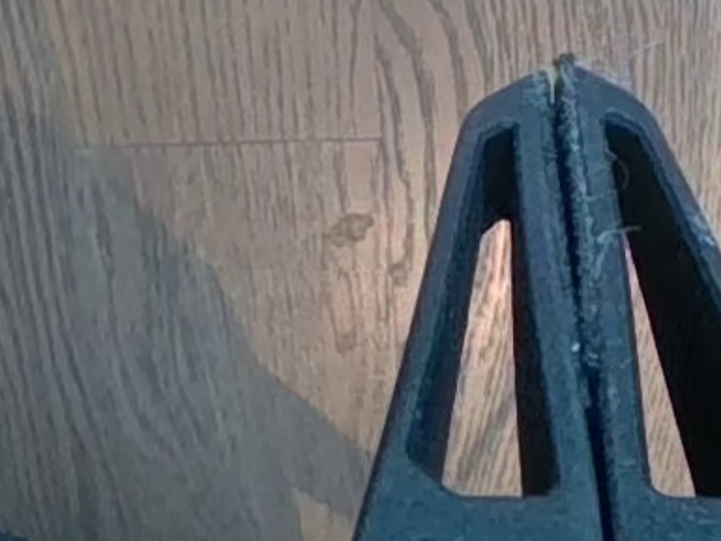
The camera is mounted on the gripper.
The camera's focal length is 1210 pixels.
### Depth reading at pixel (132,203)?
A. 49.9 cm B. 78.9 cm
A

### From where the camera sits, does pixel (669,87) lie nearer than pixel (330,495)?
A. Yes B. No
A

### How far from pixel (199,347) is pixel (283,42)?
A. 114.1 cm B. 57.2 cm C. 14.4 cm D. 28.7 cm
C

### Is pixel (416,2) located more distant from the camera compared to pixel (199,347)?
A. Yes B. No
B

